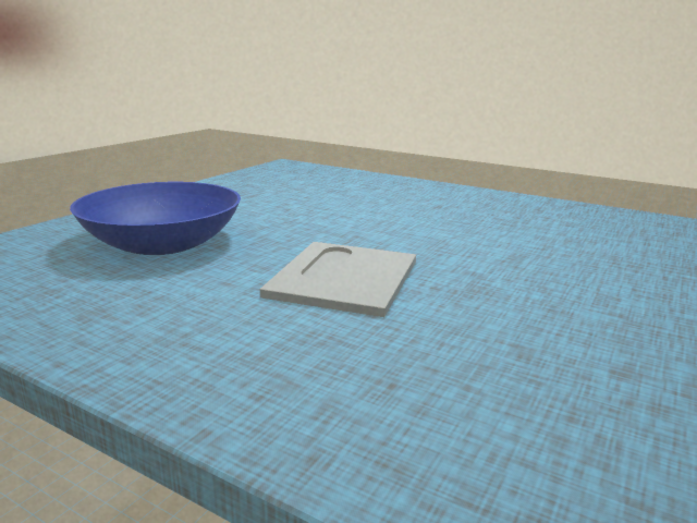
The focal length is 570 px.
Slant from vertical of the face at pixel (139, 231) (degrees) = 26
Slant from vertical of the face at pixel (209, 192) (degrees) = 27
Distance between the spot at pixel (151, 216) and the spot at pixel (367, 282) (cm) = 28.3
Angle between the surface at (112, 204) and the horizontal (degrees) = 57
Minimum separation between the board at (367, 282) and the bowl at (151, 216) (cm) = 8.0
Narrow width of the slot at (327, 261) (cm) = 2.9
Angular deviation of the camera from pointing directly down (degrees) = 69
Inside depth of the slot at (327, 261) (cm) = 0.5
